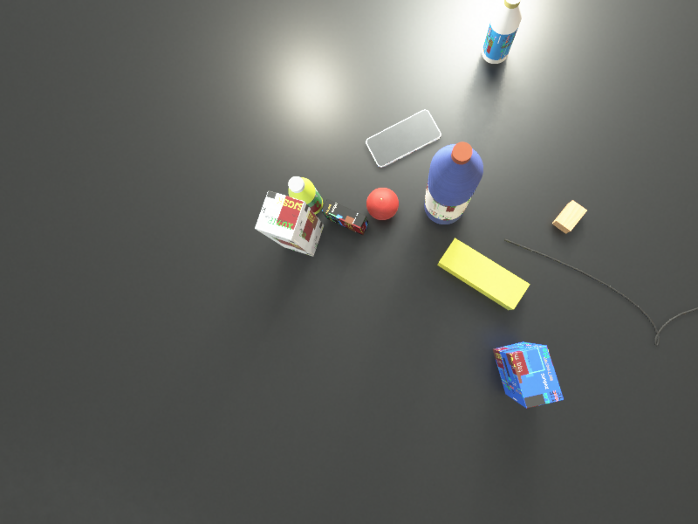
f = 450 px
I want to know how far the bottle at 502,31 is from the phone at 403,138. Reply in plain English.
Between the bottle at 502,31 and the phone at 403,138, the distance is 0.282 m.

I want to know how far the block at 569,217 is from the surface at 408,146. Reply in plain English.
Between the block at 569,217 and the surface at 408,146, the distance is 0.367 m.

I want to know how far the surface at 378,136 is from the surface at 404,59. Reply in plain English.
Between the surface at 378,136 and the surface at 404,59, the distance is 0.196 m.

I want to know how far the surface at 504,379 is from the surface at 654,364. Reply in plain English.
Between the surface at 504,379 and the surface at 654,364, the distance is 0.300 m.

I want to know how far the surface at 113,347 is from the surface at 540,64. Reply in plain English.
Between the surface at 113,347 and the surface at 540,64, the distance is 1.154 m.

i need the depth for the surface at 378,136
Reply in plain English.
The z-distance from the camera to the surface at 378,136 is 1.017 m.

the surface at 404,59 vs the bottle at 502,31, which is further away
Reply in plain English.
Comparing the bottle at 502,31 and the surface at 404,59, the more distant object is the surface at 404,59.

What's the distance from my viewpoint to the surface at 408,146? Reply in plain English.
The surface at 408,146 has a depth from the camera of 1.006 m.

